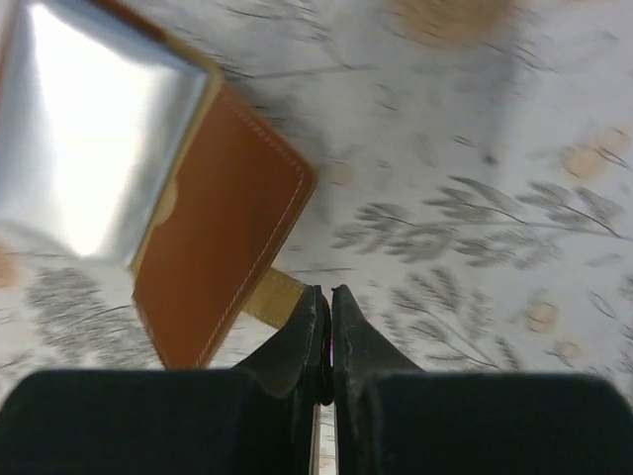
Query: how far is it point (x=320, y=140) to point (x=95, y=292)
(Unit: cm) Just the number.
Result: 13.9
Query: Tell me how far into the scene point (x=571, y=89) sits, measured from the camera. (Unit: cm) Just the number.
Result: 14.2
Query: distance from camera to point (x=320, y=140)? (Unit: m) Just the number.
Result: 0.168
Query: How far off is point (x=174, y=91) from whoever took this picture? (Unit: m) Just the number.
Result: 0.148
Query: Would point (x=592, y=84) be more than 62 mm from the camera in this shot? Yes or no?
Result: yes
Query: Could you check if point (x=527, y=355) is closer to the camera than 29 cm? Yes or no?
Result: yes
